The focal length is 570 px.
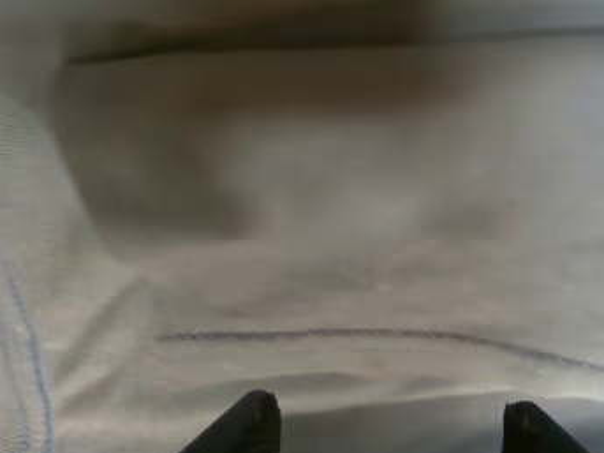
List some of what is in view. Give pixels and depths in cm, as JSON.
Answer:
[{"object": "fabric", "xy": [534, 166], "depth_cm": 10.3}]

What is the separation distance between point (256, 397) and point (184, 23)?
0.065m

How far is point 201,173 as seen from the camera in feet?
0.399

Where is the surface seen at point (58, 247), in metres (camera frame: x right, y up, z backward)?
(-0.055, -0.005, -0.141)

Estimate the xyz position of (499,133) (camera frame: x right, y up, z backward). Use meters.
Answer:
(0.037, 0.018, -0.103)

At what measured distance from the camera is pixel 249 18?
10.2 cm

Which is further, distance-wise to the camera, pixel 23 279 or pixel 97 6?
pixel 23 279

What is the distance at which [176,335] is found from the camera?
14.9cm

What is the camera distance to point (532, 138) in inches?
4.00

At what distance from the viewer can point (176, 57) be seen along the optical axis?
10.9 centimetres

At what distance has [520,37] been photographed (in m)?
0.094

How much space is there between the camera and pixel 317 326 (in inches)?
5.36

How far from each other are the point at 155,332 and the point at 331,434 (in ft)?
0.178

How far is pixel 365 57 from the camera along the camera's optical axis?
0.101 meters

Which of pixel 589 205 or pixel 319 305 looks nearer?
pixel 589 205

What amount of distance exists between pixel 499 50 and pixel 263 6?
0.042 metres

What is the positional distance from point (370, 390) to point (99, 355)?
0.071 m

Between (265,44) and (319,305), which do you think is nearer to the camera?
(265,44)
